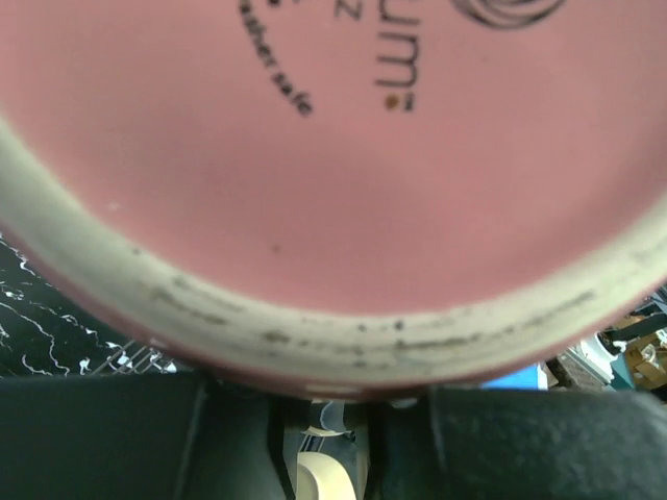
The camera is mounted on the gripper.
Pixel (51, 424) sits 3.2 cm from the camera.
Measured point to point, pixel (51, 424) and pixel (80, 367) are 58.2 cm apart.
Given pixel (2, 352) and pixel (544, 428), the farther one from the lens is pixel (2, 352).
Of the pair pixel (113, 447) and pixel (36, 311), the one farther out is pixel (36, 311).
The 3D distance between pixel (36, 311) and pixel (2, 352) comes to 6.3 cm.
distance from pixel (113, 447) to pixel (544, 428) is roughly 3.3 cm
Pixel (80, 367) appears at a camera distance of 51.2 cm.
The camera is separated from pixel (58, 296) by 54.9 cm.
